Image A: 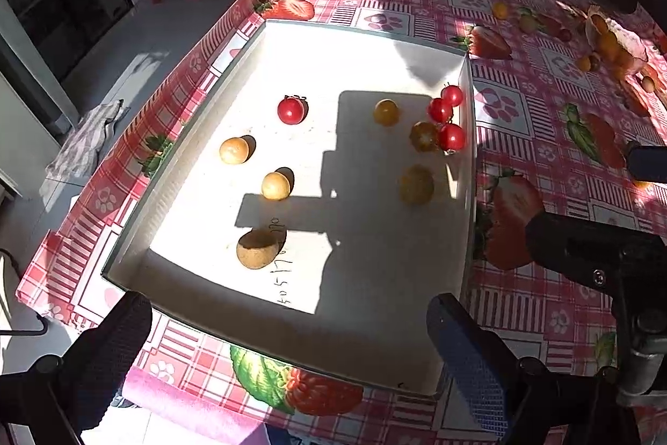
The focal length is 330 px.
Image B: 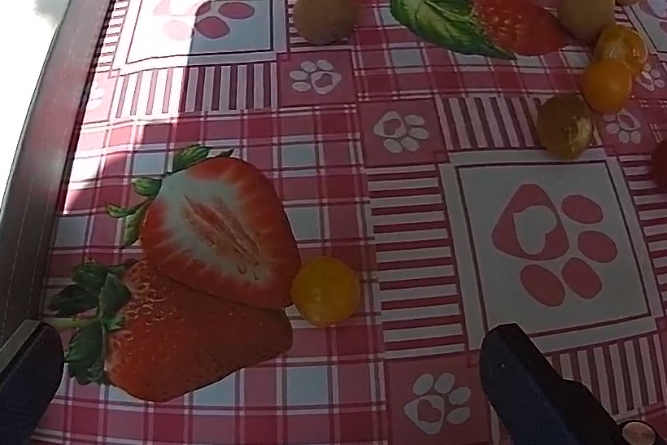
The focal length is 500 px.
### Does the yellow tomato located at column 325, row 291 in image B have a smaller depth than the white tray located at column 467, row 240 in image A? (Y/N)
Y

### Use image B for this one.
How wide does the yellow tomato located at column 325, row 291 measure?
0.8 in

